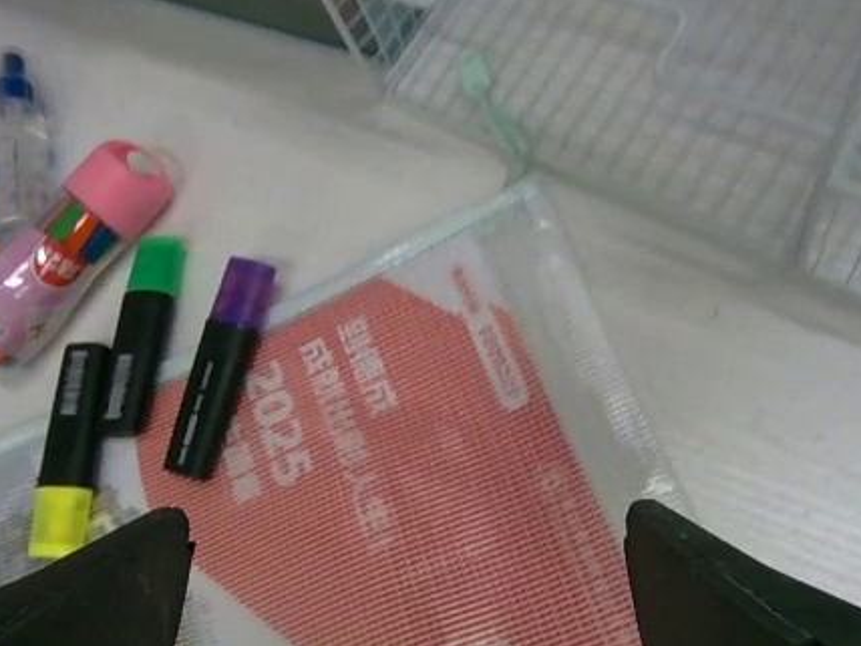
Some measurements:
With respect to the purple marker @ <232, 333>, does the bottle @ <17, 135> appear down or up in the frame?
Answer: up
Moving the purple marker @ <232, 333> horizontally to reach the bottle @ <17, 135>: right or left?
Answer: left
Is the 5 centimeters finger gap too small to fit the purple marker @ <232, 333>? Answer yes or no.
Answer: no
